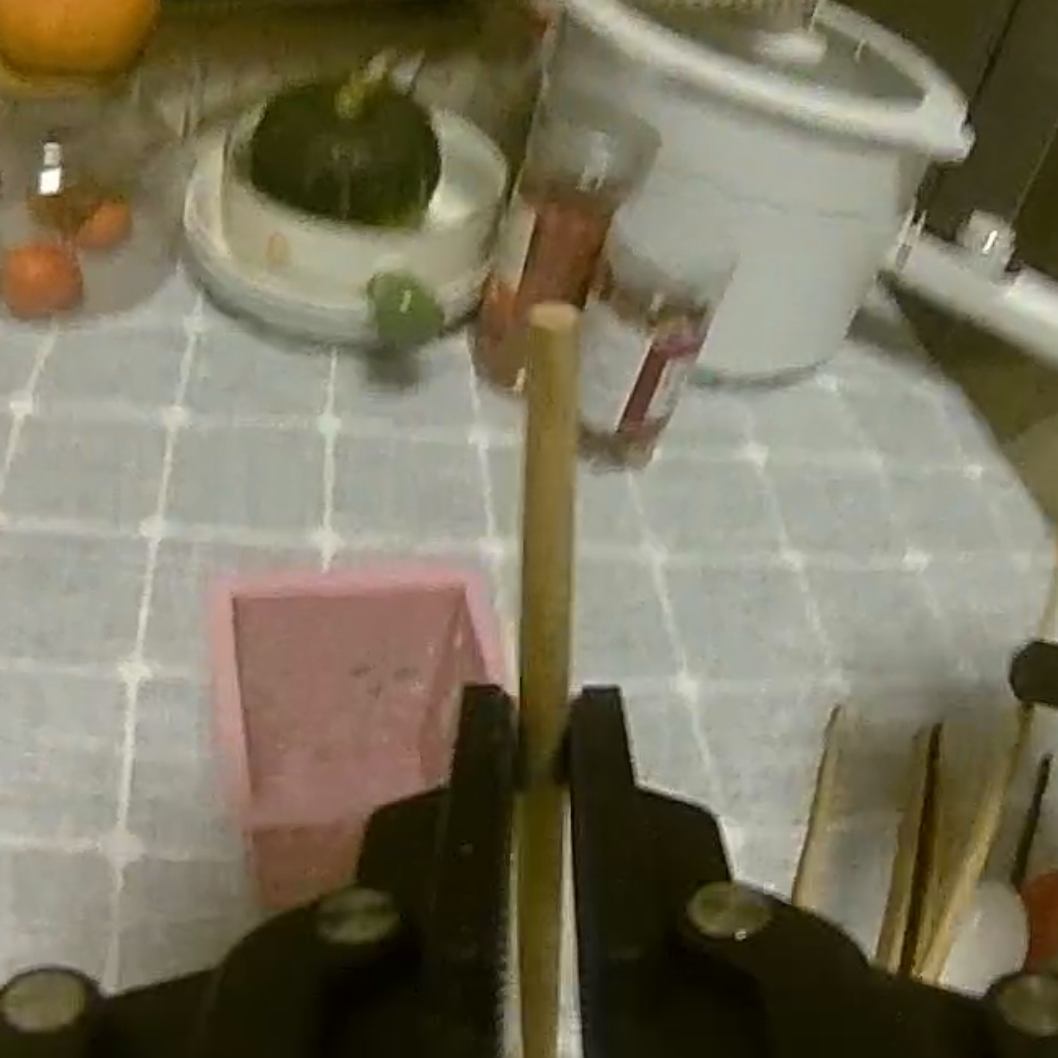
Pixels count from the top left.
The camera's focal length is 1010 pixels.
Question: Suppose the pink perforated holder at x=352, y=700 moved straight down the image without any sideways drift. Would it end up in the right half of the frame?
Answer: No.

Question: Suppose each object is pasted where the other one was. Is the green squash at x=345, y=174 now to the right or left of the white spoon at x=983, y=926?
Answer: Right.

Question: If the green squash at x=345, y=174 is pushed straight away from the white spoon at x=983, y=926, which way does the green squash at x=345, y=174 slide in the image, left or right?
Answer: Left.

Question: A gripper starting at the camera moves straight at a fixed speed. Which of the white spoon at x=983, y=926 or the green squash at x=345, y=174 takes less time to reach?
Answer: The white spoon.

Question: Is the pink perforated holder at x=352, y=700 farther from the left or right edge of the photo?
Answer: Right.

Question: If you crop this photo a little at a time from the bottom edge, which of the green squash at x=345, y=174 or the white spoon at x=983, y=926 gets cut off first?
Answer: The white spoon.

